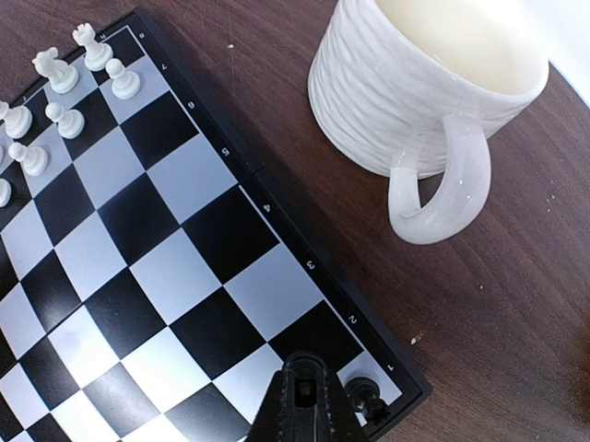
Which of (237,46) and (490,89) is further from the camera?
(237,46)

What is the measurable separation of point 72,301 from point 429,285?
0.184 metres

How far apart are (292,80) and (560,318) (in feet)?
0.819

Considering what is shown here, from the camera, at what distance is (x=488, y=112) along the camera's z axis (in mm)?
91

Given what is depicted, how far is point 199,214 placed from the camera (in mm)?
134

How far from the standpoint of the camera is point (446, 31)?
0.415 ft

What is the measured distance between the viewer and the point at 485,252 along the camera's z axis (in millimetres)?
166

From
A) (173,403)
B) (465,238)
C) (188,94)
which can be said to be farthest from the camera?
(465,238)

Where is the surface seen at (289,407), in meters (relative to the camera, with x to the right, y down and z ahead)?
(-0.003, 0.049, 0.072)

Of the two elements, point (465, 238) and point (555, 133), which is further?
point (555, 133)

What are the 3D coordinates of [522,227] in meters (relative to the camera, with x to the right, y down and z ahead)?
(0.149, 0.006, 0.173)

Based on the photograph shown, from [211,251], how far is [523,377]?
215mm

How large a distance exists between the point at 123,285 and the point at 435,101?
147 millimetres

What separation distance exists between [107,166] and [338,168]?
0.119 meters

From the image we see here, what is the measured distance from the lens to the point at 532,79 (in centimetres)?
9.1

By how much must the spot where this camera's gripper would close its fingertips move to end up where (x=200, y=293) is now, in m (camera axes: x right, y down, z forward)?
(-0.045, -0.022, 0.037)

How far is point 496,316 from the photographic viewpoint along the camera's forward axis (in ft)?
0.528

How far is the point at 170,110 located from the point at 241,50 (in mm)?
63

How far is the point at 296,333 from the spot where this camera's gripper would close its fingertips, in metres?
0.039

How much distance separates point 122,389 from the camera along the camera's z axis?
0.381 ft

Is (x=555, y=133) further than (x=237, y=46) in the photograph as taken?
Yes

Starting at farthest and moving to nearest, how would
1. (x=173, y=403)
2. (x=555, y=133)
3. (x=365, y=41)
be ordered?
(x=555, y=133) > (x=173, y=403) > (x=365, y=41)

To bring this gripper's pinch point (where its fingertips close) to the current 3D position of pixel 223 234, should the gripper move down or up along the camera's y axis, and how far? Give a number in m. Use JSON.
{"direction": "up", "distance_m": 0.048}

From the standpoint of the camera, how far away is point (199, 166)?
13.8cm

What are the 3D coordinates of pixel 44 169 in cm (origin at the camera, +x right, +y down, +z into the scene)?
(-13.6, -2.6, 12.7)

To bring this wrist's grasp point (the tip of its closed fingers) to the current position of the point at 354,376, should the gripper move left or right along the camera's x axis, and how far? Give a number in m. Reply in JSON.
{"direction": "right", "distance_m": 0.024}

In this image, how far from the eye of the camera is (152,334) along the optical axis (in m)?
0.123
